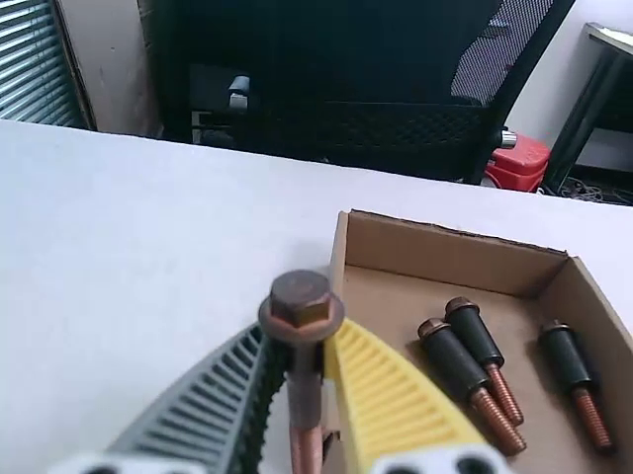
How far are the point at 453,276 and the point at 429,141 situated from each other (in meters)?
0.467

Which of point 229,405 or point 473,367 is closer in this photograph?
point 229,405

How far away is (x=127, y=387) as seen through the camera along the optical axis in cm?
21.7

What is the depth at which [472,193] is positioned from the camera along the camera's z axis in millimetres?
467

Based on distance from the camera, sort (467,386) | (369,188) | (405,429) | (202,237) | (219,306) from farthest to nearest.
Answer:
(369,188)
(202,237)
(219,306)
(467,386)
(405,429)

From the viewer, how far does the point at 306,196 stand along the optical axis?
1.340 ft

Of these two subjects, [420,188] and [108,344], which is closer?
[108,344]

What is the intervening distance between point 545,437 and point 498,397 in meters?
0.030

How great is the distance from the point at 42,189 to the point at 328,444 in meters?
0.312

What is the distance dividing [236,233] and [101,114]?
0.728 meters

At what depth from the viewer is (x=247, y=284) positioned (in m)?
0.293

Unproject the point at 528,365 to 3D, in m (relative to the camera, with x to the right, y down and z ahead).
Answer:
(0.125, 0.074, 0.264)

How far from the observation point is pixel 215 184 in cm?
40.1

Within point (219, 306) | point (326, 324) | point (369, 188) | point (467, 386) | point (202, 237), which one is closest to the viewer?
point (326, 324)

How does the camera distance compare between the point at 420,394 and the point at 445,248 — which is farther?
the point at 445,248

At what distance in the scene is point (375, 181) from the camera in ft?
1.497

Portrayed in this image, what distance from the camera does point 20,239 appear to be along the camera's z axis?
0.975 feet

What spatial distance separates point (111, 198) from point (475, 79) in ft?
1.859

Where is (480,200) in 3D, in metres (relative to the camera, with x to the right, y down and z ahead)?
(0.167, -0.040, 0.454)

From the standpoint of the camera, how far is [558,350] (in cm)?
25.5

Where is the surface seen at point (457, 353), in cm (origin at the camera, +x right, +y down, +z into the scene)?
(7.5, 6.0, 23.8)

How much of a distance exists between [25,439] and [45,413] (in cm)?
1.4

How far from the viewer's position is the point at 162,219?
0.342m
